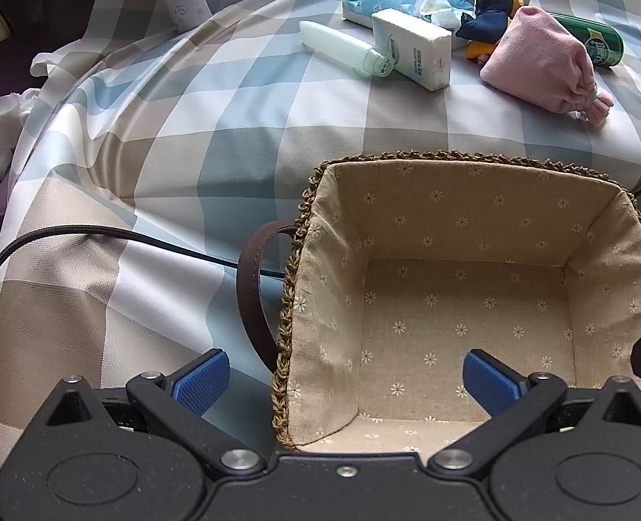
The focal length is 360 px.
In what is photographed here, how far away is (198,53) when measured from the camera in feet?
1.246

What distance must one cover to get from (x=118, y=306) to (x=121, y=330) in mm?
11

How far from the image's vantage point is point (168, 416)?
72mm

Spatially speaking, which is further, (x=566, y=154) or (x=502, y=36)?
(x=502, y=36)

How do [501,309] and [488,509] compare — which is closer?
[488,509]

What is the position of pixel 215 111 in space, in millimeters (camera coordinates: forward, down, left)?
(297, -133, 95)

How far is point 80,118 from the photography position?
0.252 m

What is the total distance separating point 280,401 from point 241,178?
0.555 feet

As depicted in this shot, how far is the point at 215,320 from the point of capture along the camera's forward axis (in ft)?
0.646

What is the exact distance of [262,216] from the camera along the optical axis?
10.55 inches

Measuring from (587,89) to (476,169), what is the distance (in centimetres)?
14.1

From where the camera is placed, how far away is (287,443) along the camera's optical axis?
15.2 cm

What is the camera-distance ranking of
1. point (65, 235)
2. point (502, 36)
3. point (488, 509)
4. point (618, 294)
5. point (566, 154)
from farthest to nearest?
point (502, 36)
point (566, 154)
point (618, 294)
point (65, 235)
point (488, 509)

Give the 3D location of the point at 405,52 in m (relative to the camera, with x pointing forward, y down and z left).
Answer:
(0.256, -0.171, -0.066)

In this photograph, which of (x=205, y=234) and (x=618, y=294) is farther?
(x=205, y=234)

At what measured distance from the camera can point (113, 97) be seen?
0.361 m

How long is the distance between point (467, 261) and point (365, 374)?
0.121 m

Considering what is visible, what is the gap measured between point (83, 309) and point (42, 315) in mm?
20

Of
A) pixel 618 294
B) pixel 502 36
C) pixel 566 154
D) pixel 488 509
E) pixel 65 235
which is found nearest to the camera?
pixel 488 509

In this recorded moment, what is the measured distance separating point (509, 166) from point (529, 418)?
0.187 meters

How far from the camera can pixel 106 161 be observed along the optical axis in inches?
11.11

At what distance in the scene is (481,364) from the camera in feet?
0.374

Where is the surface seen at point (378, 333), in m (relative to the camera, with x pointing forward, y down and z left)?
(0.262, 0.053, -0.042)
